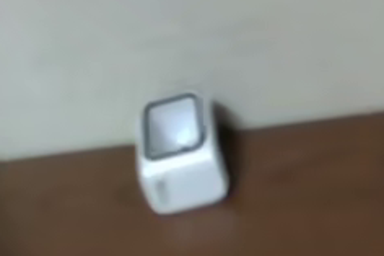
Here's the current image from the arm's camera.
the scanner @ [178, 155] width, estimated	93 millimeters
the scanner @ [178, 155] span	134 millimeters
